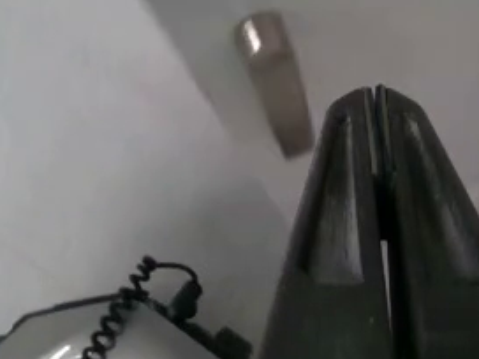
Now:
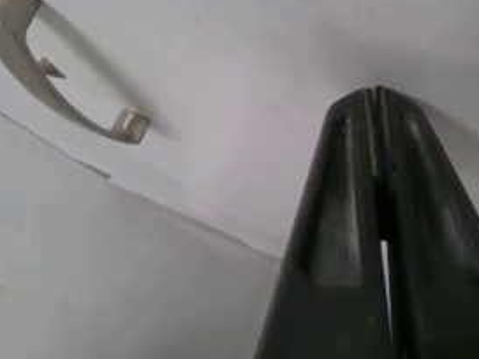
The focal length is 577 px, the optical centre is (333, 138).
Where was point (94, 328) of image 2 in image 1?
[160, 168]
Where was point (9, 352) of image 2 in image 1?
[83, 177]
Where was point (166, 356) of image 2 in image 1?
[221, 202]
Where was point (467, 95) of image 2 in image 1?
out of view
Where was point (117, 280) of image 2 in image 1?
[185, 130]
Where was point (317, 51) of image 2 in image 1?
out of view
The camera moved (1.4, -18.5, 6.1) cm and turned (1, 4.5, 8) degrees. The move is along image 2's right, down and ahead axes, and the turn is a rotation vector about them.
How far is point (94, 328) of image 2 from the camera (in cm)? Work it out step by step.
Same point in image 1: (160, 168)
Lens distortion: small
Corrected for the turn = (160, 168) rotated by (-1, -4.5, -8) degrees = (116, 207)
Shift in y = 207 - 328 = -121 px
Pixels from centre = 207 - 138 = 69 px
Depth = (focal length * move down - pixels from centre * move ahead) / shift = (577 * (-18.5) - 69 * 6.1) / (-121) = (-10674.5 - 420.9) / (-121) = -11095.4 / (-121) = 91.7 cm
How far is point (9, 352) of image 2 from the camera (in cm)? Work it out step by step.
Same point in image 1: (83, 177)
Lens distortion: small
Corrected for the turn = (83, 177) rotated by (-1, -4.5, -8) degrees = (36, 228)
Shift in y = 228 - 352 = -124 px
Pixels from centre = 228 - 138 = 90 px
Depth = (focal length * move down - pixels from centre * move ahead) / shift = (577 * (-18.5) - 90 * 6.1) / (-124) = (-10674.5 - 549) / (-124) = -11223.5 / (-124) = 90.5 cm
